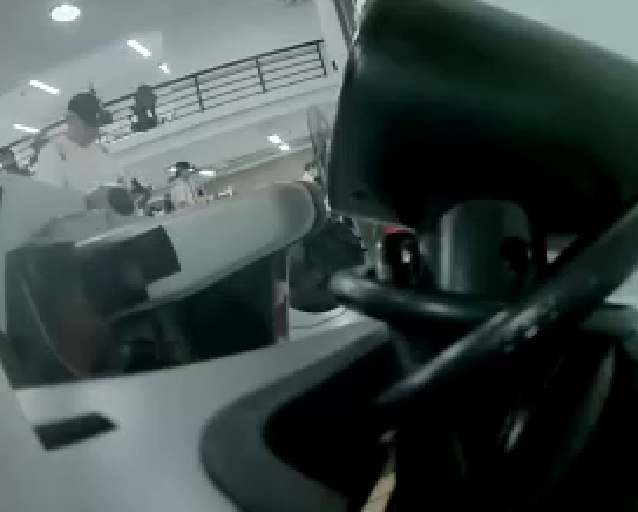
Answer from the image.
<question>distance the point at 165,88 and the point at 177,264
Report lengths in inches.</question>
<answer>296.5</answer>
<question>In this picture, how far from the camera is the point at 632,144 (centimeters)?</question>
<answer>7.0</answer>
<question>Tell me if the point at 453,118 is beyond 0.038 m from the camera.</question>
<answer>Yes</answer>
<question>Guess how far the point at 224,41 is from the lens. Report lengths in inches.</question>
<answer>238.7</answer>
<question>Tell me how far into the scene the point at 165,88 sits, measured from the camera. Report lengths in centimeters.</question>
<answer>643.0</answer>
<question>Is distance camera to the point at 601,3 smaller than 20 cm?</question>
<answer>No</answer>
